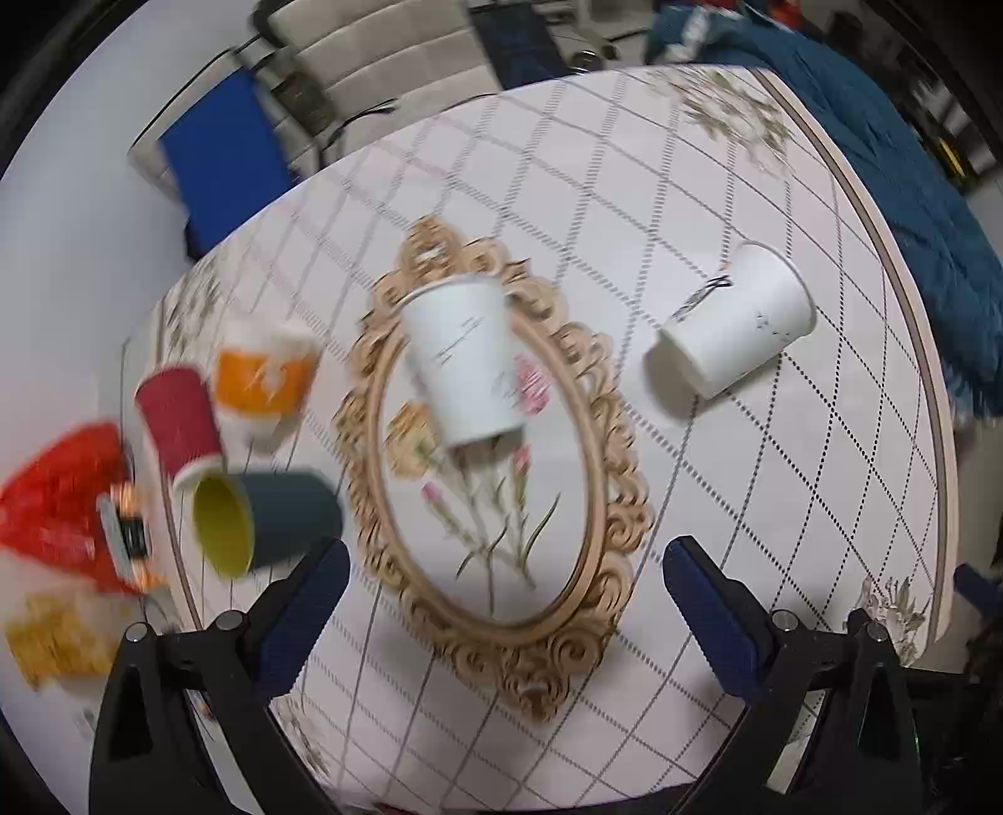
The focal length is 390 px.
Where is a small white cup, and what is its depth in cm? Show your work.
Pixel: (461, 346)
Opposite edges: (447, 278), (480, 439)
Apparent span = sqrt((480 - 447)^2 + (439 - 278)^2) = 164 px
Actual span: about 9.0 cm
Distance from the camera = focal length * actual span / apparent span = 390 * 9.0 / 164 = 21.4 cm
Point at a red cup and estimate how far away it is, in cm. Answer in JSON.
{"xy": [193, 437], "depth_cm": 26.7}
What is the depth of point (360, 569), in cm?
26.9
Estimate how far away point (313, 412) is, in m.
0.287
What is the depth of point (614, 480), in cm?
23.8
